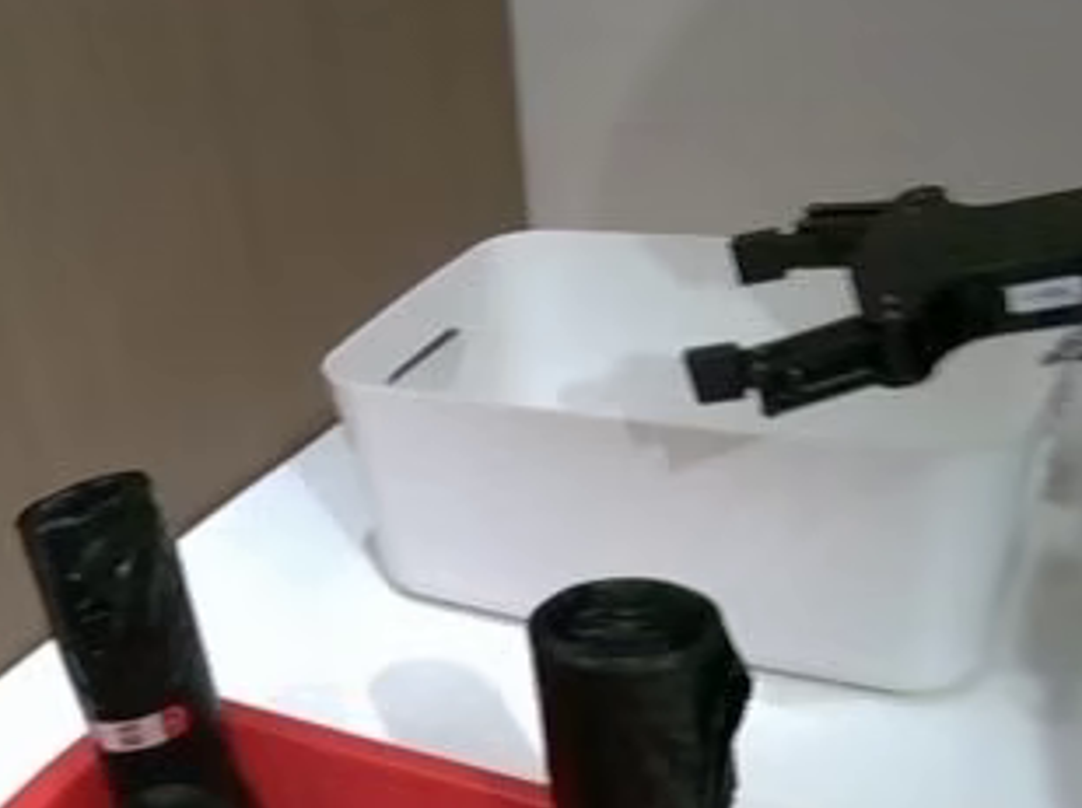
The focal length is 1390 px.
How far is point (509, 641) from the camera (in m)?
0.616
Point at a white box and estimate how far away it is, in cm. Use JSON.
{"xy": [541, 449], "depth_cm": 55.5}
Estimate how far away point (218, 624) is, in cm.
66.2
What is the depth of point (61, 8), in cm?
60.7
